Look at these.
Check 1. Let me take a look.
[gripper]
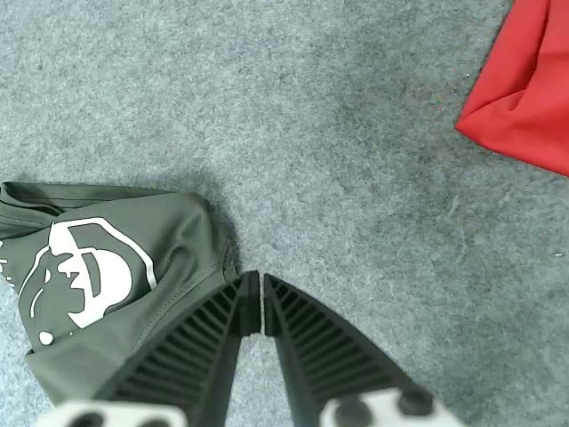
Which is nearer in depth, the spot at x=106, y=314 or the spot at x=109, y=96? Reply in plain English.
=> Pretty sure it's the spot at x=106, y=314.
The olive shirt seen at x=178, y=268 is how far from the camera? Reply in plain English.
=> Looks like 27.9 cm.
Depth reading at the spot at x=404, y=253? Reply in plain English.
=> It's 26.9 cm away.
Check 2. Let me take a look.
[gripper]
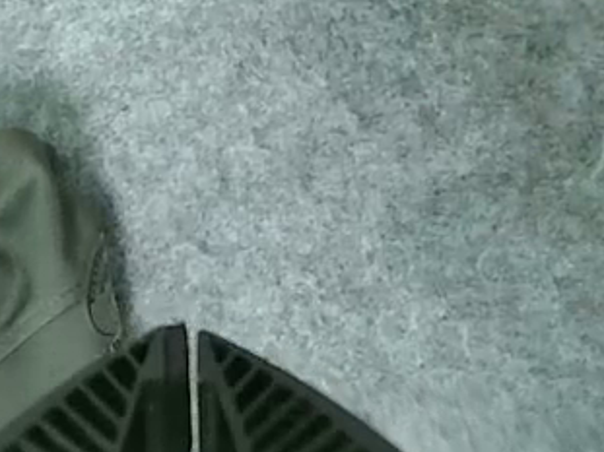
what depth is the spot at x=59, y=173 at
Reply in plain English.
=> Depth: 26.9 cm.
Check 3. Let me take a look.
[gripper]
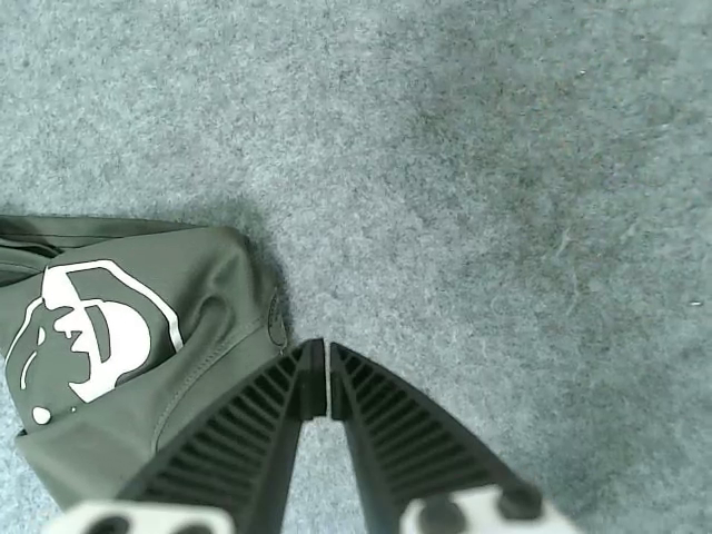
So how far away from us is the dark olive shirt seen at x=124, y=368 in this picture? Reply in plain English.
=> The dark olive shirt seen at x=124, y=368 sits about 25.4 cm away.
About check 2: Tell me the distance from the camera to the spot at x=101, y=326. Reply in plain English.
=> About 26.2 cm.
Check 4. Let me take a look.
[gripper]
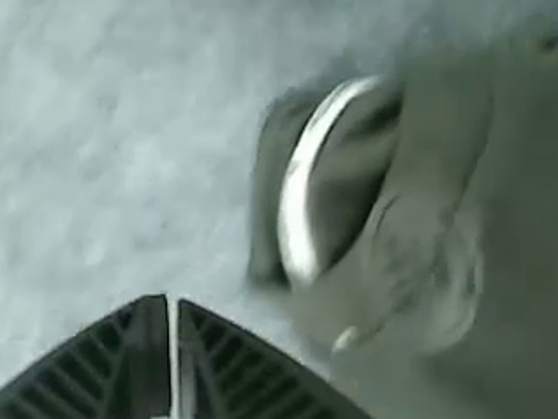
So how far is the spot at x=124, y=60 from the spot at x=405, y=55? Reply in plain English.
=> 6.8 cm or so.
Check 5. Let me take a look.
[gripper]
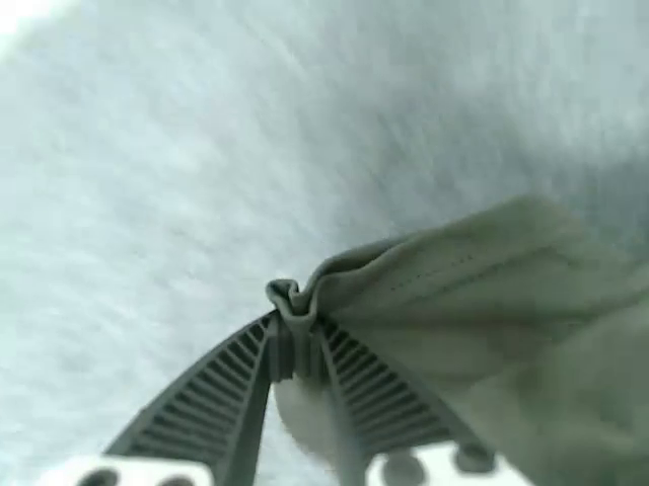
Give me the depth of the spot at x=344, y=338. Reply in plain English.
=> Somewhere near 11.9 cm.
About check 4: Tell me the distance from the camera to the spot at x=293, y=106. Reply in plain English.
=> I'd estimate 19.4 cm.
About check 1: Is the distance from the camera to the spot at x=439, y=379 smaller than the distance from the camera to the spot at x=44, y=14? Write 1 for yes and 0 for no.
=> 1
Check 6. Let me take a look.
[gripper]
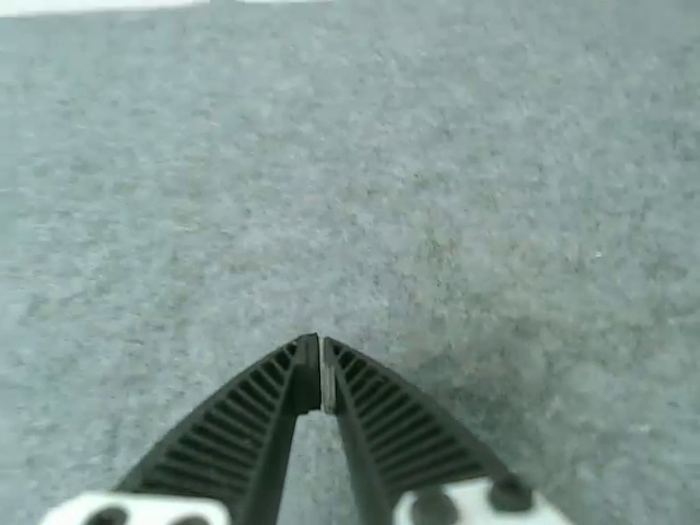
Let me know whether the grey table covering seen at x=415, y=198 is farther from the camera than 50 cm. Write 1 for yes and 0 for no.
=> 0
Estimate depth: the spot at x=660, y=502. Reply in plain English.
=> Its depth is about 18.6 cm.
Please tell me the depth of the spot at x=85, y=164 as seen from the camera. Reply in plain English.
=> 30.3 cm from the camera.
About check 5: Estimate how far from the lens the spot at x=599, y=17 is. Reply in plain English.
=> Roughly 22.6 cm.
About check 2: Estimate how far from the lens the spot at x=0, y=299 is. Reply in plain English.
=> It's about 26.1 cm away.
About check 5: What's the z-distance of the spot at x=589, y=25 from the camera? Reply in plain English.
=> Estimated at 22.7 cm.
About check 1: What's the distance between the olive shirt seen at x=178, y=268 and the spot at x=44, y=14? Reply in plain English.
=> My estimate is 22.8 cm.
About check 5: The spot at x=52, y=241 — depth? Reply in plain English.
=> About 28.9 cm from the camera.
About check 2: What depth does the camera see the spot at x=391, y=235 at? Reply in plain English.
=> Roughly 27.0 cm from the viewpoint.
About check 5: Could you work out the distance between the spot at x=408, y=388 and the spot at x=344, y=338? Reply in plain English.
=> The distance is about 2.6 cm.
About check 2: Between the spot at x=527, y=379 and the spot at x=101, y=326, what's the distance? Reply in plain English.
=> I'd say 12.9 cm.
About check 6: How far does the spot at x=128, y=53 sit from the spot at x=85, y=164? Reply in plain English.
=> Best guess: 12.4 cm.
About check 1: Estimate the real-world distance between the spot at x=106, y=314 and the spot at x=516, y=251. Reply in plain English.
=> approx 26.7 cm
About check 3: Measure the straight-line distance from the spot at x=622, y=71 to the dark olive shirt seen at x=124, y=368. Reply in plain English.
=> approx 29.0 cm
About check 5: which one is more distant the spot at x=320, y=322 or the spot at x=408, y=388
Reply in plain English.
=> The spot at x=320, y=322 is more distant.
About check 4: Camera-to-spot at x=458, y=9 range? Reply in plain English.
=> Roughly 18.9 cm.
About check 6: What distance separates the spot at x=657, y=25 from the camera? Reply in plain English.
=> It's roughly 38.1 cm from the lens.
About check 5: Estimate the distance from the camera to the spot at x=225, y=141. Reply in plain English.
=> About 26.6 cm.
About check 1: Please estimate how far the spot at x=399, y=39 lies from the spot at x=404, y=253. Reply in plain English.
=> Estimated: 14.3 cm.
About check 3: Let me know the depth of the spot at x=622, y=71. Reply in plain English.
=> It's about 25.0 cm away.
